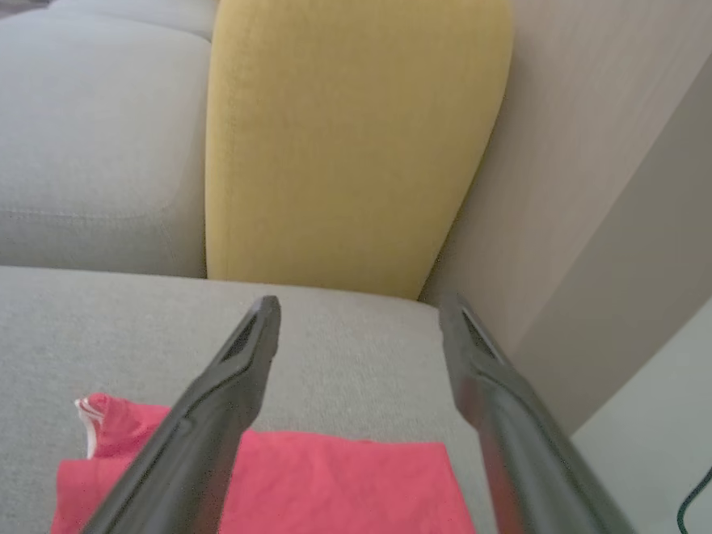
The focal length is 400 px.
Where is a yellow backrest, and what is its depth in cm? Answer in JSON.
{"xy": [362, 35], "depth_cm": 34.7}
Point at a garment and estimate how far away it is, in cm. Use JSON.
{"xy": [315, 482], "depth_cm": 20.3}
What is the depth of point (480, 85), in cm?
39.6
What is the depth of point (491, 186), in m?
0.468
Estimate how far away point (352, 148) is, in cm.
40.6
